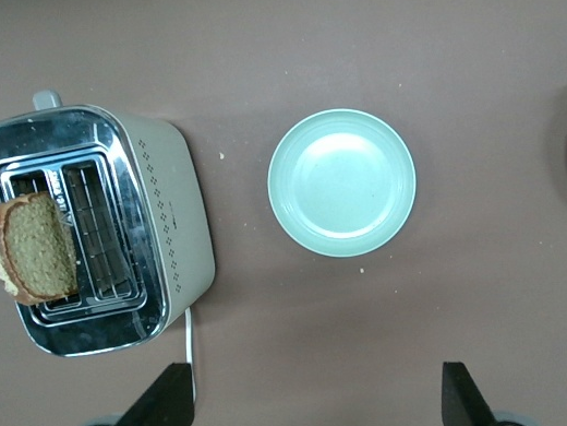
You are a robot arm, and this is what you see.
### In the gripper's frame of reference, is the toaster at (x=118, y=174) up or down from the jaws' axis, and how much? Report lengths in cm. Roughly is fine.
8 cm up

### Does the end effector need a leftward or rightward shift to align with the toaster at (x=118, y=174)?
Left

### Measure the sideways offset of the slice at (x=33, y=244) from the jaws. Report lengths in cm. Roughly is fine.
29 cm to the left

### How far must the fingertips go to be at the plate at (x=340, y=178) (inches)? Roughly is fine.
17 in

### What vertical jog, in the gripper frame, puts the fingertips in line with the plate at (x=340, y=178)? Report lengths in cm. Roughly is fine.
7 cm up

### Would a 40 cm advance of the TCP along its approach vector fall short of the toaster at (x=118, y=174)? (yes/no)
No

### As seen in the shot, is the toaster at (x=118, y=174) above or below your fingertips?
Above

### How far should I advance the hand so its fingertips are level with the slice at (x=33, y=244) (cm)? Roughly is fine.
24 cm

